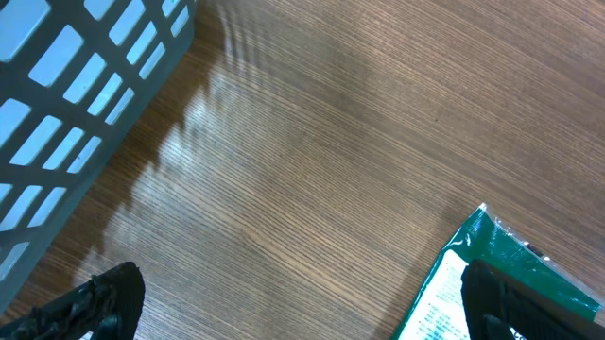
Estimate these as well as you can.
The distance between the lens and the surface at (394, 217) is two hundred fifty-four millimetres.
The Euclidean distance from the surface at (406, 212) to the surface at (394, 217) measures twelve millimetres.
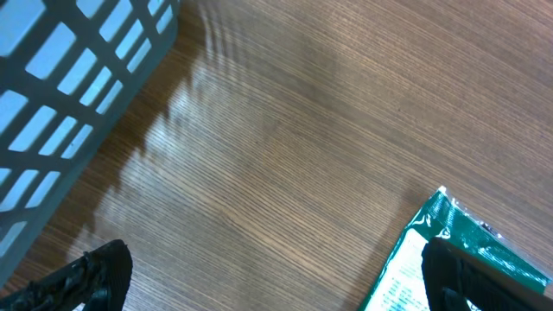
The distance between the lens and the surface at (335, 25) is two hundred eighty-one millimetres.
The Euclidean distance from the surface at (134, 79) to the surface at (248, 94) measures ninety-five millimetres.
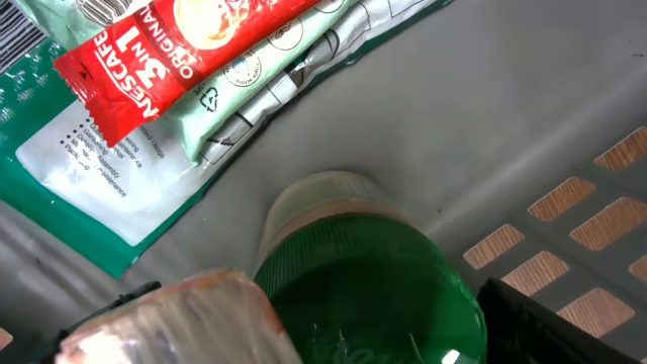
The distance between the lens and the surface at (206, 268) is one hundred sixty-five millimetres.
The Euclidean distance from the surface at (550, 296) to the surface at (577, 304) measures eight millimetres.
